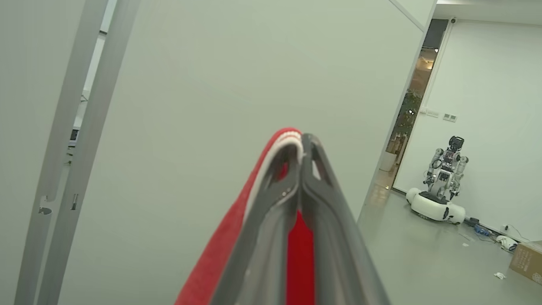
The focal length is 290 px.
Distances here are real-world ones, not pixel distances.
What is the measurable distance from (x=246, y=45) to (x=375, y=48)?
557 millimetres

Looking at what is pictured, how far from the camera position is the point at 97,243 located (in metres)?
0.655

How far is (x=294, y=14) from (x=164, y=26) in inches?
13.72

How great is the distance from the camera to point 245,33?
0.681 m

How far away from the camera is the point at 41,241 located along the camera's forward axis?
0.577 metres

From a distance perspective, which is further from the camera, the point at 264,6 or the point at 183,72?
the point at 264,6

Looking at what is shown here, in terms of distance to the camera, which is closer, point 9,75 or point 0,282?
point 9,75

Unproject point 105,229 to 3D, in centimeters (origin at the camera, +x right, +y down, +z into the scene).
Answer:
(-35.7, 16.6, 65.8)

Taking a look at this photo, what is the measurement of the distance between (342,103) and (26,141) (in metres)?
0.839

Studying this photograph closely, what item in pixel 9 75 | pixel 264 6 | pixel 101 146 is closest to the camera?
pixel 9 75

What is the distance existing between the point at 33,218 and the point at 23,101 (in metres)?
0.219

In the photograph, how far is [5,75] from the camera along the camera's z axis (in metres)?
0.457

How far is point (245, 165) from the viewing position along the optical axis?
0.839m

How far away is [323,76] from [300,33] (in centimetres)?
16.8

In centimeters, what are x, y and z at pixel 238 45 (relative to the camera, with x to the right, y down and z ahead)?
(-7.7, -25.8, 68.2)

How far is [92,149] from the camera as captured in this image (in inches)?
22.98

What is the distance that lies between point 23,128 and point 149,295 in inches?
20.24

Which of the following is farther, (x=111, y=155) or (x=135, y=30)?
(x=111, y=155)

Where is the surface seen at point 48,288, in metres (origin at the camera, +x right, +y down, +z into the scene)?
(-0.456, 0.279, 0.623)

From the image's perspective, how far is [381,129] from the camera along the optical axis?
1208 millimetres

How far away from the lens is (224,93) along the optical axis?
0.706 metres

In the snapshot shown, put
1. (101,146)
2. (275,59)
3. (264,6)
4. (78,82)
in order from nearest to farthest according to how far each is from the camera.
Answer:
(78,82) < (101,146) < (264,6) < (275,59)

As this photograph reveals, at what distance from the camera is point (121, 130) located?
60.3 cm
